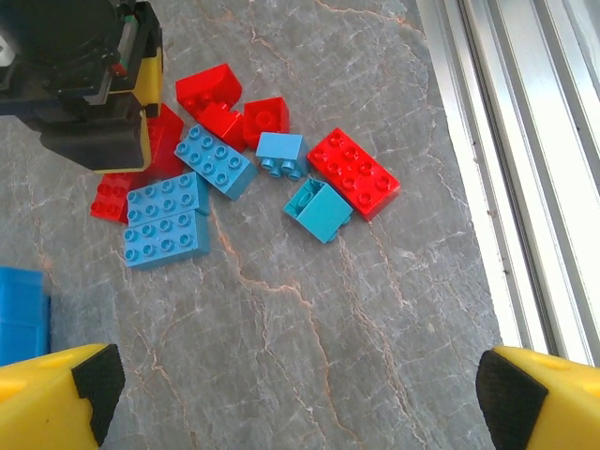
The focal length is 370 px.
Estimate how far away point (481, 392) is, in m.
0.09
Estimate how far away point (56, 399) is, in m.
0.07
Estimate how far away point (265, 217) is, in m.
0.28
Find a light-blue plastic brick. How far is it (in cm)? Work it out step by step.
Pixel: (282, 152)
Edge pixels: (256, 153), (305, 158)
Size in pixels = √((305 - 256)² + (158 - 153)²) = 49 px
Actual size ≈ 3.6 cm
Depth = focal length × actual size / size in pixels = 370 × 3.6 / 49 = 27.2 cm
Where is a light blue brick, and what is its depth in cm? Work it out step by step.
Pixel: (317, 206)
Edge pixels: (305, 227), (335, 191)
Size in pixels = √((335 - 305)² + (227 - 191)²) = 47 px
Actual size ≈ 3.1 cm
Depth = focal length × actual size / size in pixels = 370 × 3.1 / 47 = 24.4 cm
